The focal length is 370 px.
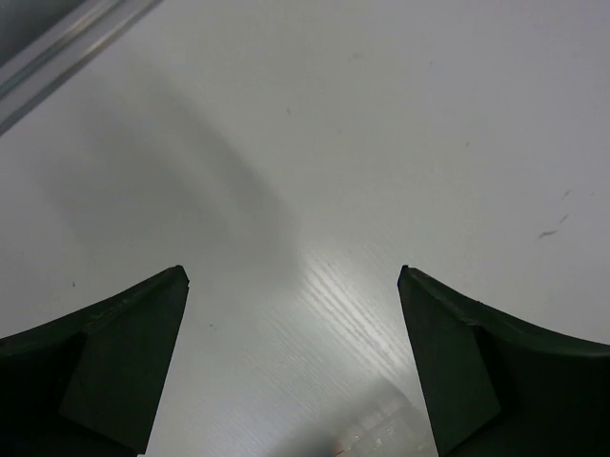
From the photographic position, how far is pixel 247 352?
0.937 ft

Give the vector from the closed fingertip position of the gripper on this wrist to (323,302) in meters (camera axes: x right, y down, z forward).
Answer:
(0.019, 0.039, 0.145)

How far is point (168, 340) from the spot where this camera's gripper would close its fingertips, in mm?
51

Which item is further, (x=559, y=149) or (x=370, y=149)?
(x=559, y=149)

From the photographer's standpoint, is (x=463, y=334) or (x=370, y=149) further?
(x=370, y=149)

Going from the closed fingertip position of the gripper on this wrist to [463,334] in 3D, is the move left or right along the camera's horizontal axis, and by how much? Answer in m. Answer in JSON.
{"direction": "right", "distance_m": 0.044}

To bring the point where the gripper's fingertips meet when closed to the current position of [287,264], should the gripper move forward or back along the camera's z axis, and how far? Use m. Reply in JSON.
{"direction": "forward", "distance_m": 0.140}

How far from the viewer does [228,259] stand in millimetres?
283

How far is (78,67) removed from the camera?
267 mm

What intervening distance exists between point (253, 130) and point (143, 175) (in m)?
0.087

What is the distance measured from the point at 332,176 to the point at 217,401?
0.194 meters

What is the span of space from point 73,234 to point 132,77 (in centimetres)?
12.2

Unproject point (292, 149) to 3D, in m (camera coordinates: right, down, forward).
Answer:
(-0.013, -0.061, 0.289)

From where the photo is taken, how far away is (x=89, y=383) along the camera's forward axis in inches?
3.30

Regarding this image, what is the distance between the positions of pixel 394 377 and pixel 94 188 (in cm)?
27.3

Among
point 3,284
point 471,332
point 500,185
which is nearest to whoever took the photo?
point 471,332

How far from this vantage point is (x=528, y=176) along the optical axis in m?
0.322

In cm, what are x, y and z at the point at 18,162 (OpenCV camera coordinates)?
(-20.4, -4.7, 26.0)

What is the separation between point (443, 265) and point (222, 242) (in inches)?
7.11

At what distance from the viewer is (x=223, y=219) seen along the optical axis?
0.924 feet

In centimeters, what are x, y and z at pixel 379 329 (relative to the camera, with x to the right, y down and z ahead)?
(5.8, 8.2, 30.2)

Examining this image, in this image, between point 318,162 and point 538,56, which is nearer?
point 318,162

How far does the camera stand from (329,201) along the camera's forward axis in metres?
0.294

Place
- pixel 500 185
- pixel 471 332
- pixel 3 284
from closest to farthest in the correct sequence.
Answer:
pixel 471 332 < pixel 3 284 < pixel 500 185

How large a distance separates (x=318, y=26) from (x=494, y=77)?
15.5 cm

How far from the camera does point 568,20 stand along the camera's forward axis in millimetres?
327

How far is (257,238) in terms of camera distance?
11.25 inches
